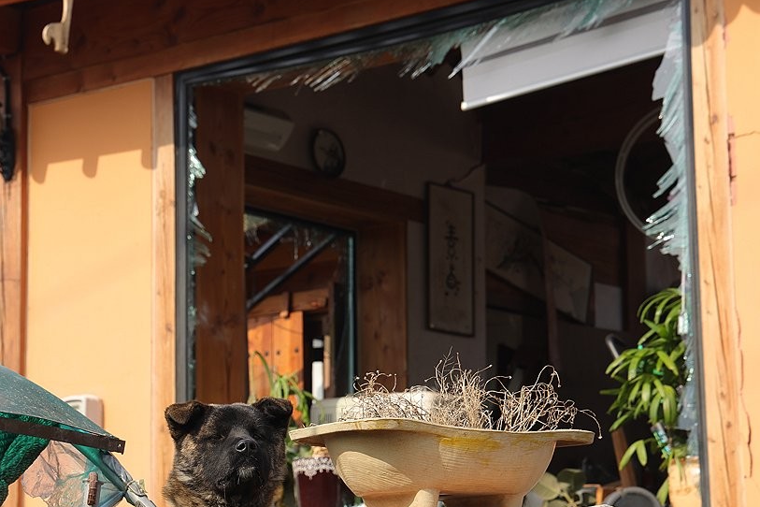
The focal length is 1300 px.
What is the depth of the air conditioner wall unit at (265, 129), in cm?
736.7
